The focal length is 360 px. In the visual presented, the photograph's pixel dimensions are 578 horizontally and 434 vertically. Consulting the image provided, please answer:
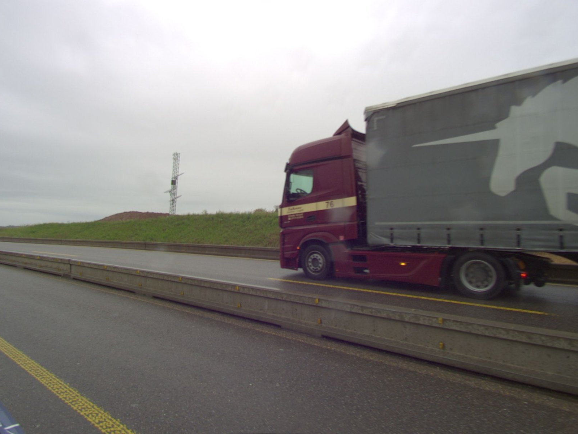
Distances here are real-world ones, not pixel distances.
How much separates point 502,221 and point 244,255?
1089 cm

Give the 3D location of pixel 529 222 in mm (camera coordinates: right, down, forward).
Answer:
(4204, 102, 6575)

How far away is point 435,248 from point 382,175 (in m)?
1.90

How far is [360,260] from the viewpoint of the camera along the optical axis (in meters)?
8.55

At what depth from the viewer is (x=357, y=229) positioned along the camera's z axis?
28.1ft

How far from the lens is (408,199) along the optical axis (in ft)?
25.9

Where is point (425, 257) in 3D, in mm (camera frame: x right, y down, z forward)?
(2807, 812, 7624)

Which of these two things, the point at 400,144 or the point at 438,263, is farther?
the point at 400,144

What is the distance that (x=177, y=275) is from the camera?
10.3m

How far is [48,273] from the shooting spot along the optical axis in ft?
34.1

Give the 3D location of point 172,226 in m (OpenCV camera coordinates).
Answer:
(-10.90, 0.86, 33.12)

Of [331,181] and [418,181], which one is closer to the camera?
[418,181]

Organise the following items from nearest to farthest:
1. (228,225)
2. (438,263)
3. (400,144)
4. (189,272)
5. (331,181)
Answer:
(438,263)
(400,144)
(331,181)
(189,272)
(228,225)

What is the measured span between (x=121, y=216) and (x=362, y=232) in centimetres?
6132

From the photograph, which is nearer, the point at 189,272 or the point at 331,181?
the point at 331,181

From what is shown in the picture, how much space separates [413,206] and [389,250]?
105 cm

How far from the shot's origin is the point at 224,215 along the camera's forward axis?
103 feet

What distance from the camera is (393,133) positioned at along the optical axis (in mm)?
8110

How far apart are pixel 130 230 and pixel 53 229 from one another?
20312 millimetres

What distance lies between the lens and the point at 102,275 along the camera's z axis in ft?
27.8

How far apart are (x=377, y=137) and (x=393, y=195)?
1351mm

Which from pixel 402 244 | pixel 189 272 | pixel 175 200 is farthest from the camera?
pixel 175 200

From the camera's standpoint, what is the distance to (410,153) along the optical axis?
25.7 feet
